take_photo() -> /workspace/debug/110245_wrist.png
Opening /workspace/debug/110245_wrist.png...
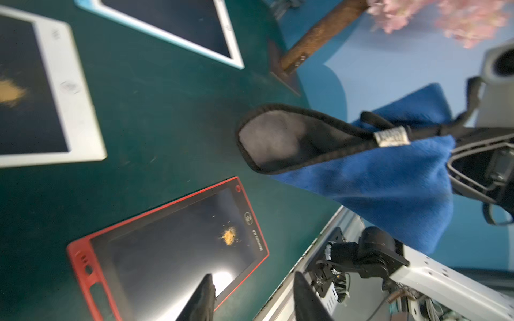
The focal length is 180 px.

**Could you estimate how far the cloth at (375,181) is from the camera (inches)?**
6.5 in

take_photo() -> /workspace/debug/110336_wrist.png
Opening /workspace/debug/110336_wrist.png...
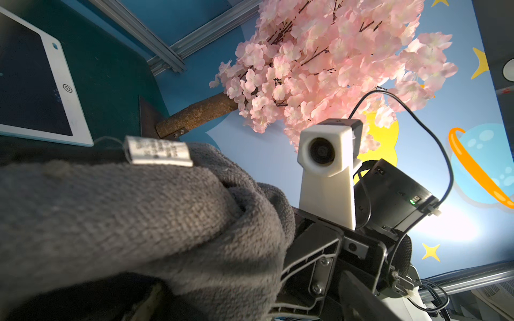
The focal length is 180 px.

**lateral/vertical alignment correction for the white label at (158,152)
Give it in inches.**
left 1.4 in, then up 2.6 in

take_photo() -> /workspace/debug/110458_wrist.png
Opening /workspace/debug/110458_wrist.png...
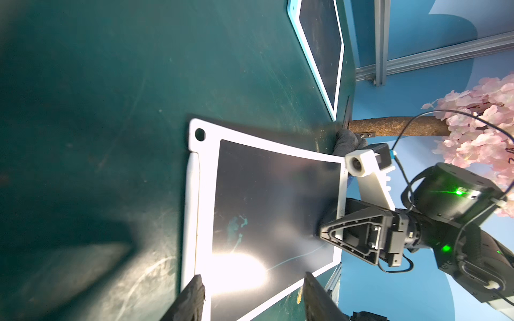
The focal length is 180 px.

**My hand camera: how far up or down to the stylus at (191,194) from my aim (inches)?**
up 0.9 in

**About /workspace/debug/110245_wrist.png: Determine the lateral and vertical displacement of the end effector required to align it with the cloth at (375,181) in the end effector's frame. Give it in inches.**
right 4.4 in, then up 0.3 in

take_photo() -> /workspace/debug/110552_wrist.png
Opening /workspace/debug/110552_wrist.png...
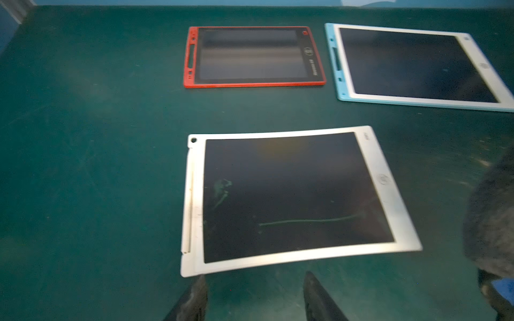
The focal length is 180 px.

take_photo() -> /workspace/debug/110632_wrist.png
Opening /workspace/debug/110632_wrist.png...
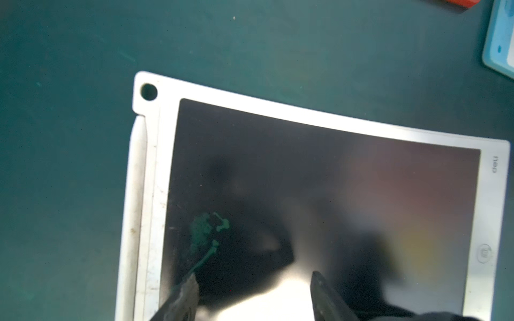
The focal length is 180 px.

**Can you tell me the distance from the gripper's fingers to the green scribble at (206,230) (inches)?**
1.3 in

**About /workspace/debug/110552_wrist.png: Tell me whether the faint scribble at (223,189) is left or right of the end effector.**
left

